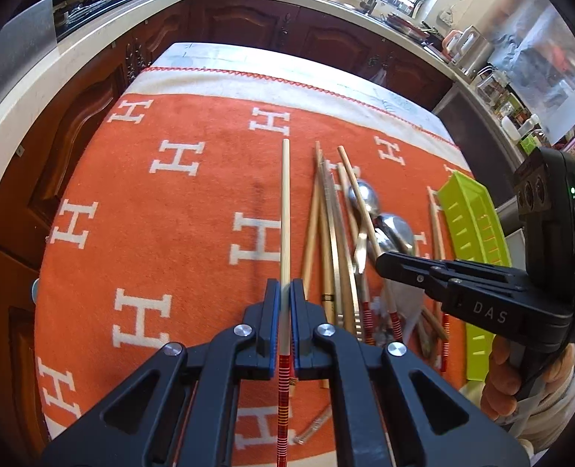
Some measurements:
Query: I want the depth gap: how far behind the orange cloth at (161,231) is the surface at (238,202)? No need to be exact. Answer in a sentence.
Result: The extra depth of the surface at (238,202) over the orange cloth at (161,231) is 3 centimetres.
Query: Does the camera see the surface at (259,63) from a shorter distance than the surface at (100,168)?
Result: No.
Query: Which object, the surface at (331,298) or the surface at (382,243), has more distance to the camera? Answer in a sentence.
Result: Ranking the surface at (331,298) and the surface at (382,243) by depth, the farther comes out as the surface at (382,243).
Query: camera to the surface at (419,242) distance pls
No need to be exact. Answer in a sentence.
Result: The camera sees the surface at (419,242) at a depth of 24 centimetres.
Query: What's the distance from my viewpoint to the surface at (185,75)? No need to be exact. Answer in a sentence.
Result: Along the camera's viewing axis, the surface at (185,75) is 25 centimetres out.
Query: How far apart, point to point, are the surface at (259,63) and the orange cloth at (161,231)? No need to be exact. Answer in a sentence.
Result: In the real scene, the surface at (259,63) and the orange cloth at (161,231) are separated by 33 centimetres, point to point.
